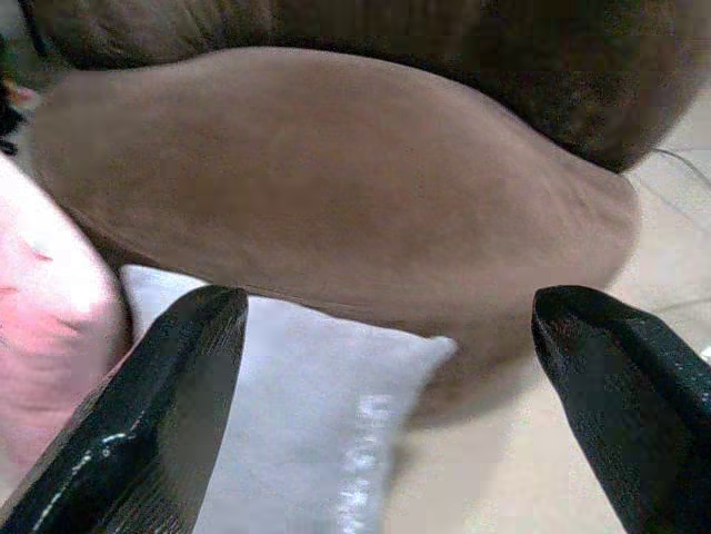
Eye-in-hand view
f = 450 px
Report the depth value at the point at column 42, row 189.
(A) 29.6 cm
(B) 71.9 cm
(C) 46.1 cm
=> (C)
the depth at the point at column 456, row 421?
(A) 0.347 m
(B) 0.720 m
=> (B)
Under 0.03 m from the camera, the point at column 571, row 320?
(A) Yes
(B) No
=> (B)
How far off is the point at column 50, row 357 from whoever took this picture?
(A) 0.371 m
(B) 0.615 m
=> (A)
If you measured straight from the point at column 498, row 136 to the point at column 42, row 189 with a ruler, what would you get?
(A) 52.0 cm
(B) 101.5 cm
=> (A)
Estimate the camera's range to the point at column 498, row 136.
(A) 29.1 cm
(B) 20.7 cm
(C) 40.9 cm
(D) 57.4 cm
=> (D)
